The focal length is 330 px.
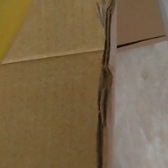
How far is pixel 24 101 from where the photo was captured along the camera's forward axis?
0.136m

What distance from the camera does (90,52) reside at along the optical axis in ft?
0.427

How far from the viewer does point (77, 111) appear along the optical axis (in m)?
0.126

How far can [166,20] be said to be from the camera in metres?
0.485

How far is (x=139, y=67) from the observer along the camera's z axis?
40.7cm

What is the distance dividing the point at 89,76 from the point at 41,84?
0.021 m

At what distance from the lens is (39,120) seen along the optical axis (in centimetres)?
13.1

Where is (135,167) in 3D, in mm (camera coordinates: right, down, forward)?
(59, 96, 370)

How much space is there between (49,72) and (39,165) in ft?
0.122

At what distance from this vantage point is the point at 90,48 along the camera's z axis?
0.130 metres

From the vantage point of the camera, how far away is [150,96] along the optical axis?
0.415m

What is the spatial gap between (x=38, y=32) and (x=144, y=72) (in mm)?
288

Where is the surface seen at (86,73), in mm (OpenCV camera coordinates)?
(1, -4, 129)

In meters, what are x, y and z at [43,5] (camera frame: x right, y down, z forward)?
(-0.017, -0.032, 0.142)

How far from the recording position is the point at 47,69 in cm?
13.6
